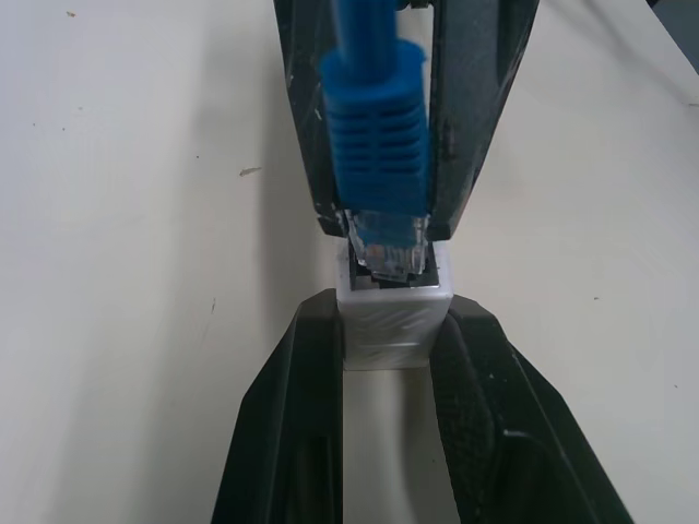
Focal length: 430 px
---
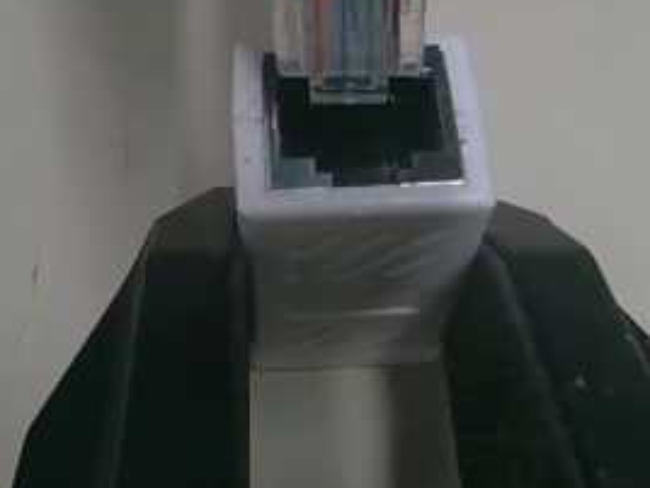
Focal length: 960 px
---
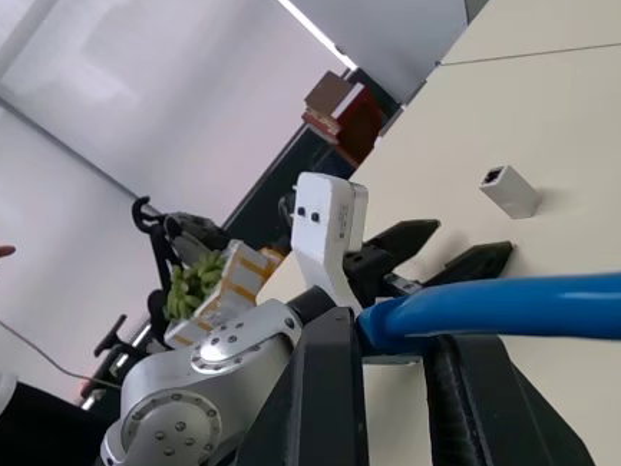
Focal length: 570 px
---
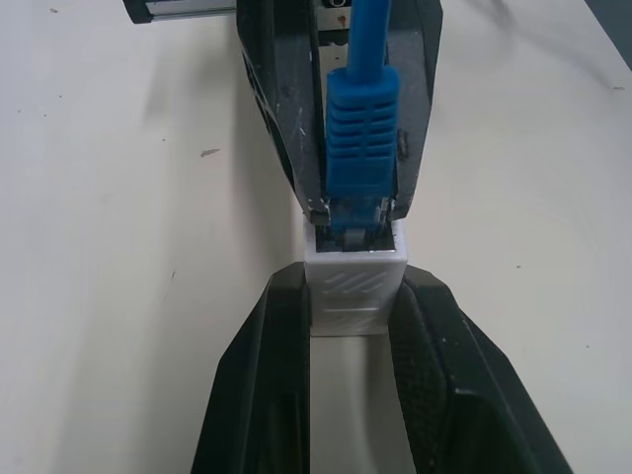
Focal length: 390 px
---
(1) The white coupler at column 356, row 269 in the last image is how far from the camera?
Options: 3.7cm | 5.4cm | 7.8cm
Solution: 7.8cm
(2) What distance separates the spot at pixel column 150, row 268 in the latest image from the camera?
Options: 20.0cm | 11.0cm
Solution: 11.0cm
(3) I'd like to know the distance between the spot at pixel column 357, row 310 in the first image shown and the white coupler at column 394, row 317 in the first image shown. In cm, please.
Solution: 0.7cm.
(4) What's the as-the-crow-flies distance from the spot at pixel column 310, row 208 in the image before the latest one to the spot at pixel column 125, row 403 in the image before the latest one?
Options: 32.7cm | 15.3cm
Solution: 15.3cm
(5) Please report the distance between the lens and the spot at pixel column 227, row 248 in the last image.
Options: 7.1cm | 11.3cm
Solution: 11.3cm
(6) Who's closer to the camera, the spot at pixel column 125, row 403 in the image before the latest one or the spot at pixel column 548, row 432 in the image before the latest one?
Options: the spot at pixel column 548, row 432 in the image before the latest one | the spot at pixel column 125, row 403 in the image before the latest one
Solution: the spot at pixel column 548, row 432 in the image before the latest one
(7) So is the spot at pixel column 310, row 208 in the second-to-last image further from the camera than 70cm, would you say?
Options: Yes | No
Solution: No
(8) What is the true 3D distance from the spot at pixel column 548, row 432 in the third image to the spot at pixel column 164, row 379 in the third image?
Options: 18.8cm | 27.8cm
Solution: 27.8cm
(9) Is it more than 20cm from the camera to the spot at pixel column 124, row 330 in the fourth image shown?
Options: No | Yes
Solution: No
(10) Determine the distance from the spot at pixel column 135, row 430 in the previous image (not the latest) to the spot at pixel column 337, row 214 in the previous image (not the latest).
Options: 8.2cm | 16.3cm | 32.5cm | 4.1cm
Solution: 16.3cm
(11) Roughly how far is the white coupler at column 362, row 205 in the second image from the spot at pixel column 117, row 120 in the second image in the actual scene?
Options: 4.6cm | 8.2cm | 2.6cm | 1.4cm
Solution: 4.6cm
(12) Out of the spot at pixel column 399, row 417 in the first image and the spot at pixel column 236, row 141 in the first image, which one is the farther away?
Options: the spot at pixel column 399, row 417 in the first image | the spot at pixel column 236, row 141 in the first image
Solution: the spot at pixel column 236, row 141 in the first image
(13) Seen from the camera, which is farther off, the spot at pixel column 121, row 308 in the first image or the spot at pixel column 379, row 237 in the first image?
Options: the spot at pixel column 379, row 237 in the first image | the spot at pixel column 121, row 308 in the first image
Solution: the spot at pixel column 121, row 308 in the first image
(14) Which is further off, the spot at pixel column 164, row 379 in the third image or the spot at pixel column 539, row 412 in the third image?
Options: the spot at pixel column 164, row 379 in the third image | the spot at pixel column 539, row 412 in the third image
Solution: the spot at pixel column 164, row 379 in the third image
